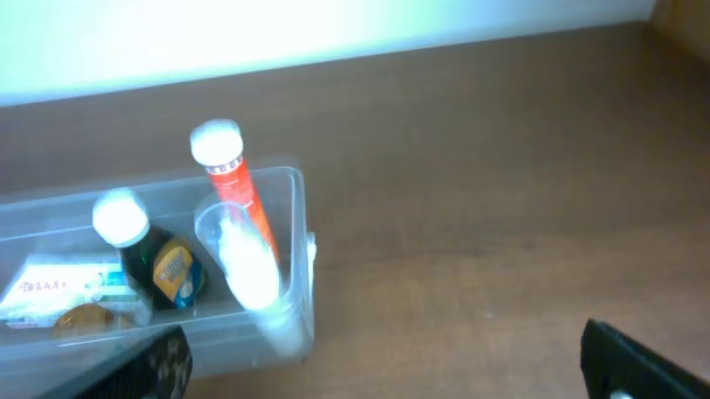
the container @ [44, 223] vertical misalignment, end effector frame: Down: 7.6 cm.
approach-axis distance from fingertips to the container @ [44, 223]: 21.8 cm.
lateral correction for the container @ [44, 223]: Left.
